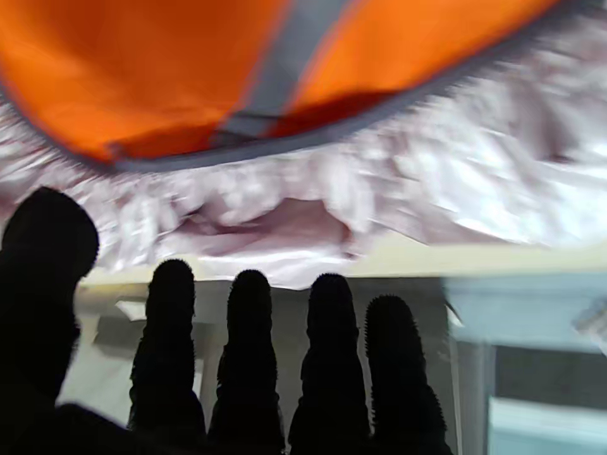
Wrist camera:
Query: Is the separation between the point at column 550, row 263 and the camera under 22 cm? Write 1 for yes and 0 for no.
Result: 0
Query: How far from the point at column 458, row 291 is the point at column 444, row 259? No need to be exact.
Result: 8 cm
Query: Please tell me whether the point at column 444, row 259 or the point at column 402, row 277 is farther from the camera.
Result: the point at column 402, row 277
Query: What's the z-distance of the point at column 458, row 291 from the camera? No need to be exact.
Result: 44 cm
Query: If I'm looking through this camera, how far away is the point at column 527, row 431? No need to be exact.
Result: 36 cm
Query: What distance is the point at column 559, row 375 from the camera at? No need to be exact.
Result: 37 cm
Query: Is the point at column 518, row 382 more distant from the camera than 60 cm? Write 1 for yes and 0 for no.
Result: 0
